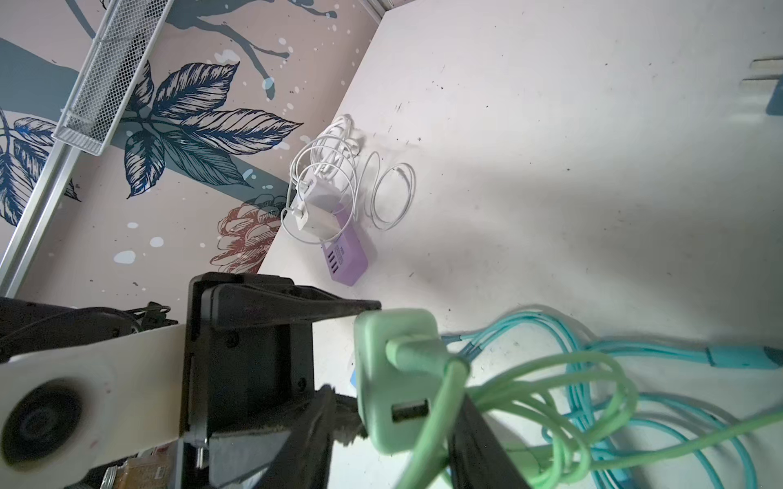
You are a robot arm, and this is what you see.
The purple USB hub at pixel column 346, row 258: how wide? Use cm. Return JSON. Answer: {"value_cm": 5.8}
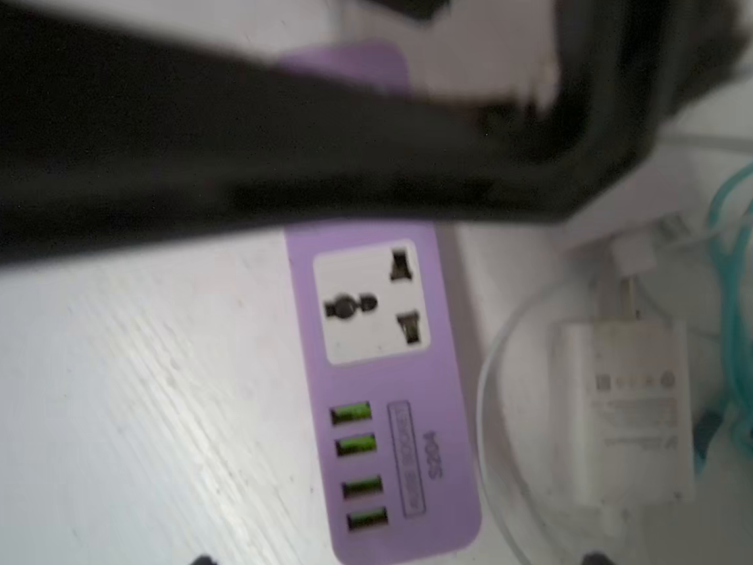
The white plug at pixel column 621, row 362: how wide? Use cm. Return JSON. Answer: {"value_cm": 4.7}
